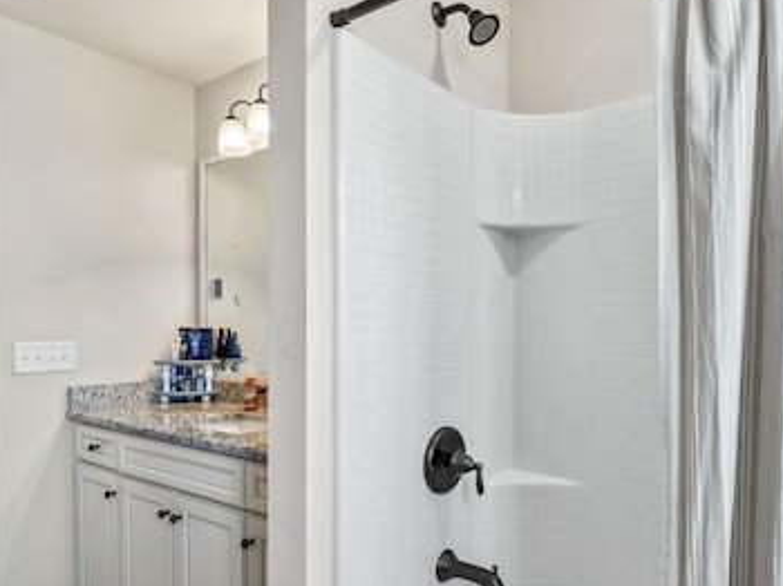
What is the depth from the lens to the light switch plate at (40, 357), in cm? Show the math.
Edges: (12, 358), (77, 355)
Real size across the line of sight ≈ 25.7 cm
Size in the image = √((77 − 12)² + (358 − 355)²) = 65 px
Focal length ≈ 590 px
Distance from the camera = focal length × real size / size in the image = 590 × 25.7 / 65 = 233.3 cm
